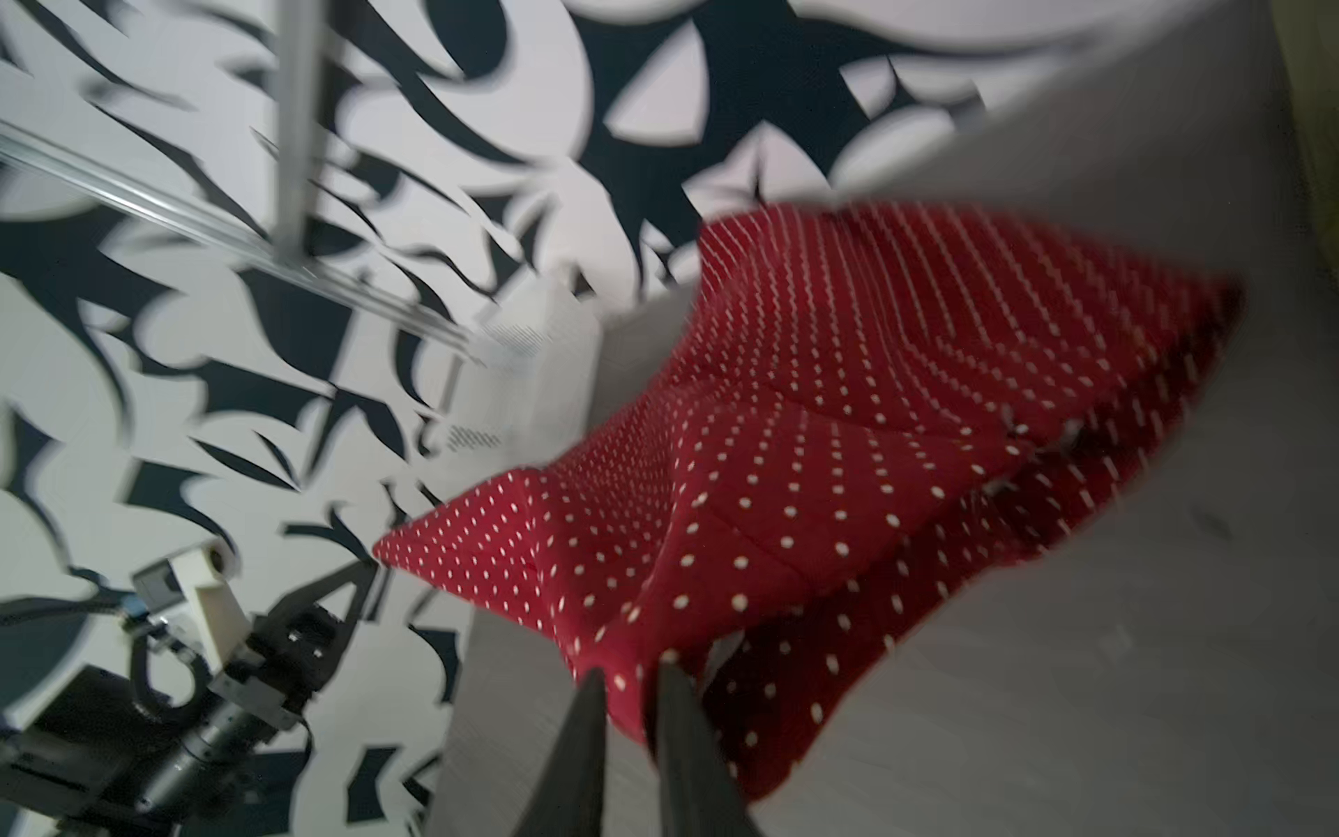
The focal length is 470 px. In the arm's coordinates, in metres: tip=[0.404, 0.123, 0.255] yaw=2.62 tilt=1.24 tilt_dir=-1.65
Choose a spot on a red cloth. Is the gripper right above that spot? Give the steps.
Red cloth: pixel (927, 376)
Where the gripper would land: (1031, 713)
Offset right in the picture ≈ 0.029 m, after correcting for the viewing angle (in raw pixels, the point is left of the landing spot)
Offset up in the picture ≈ 0.134 m
Picture right, in the arm's axes = (cos(yaw), sin(yaw)) = (cos(2.62), sin(2.62)) = (-0.867, 0.498)
Picture up, in the arm's axes = (-sin(yaw), cos(yaw)) = (-0.498, -0.867)
Move = offset right × picture right + offset up × picture up = 0.029 × (-0.867, 0.498) + 0.134 × (-0.498, -0.867) = (-0.092, -0.102) m
Target = tip + move = (0.404, 0.123) + (-0.092, -0.102) = (0.312, 0.021) m
Distance to move = √((-0.092)² + (-0.102)²) = 0.137 m
Lined up (within 0.02 m)? 0.137 ≥ 0.02, so no
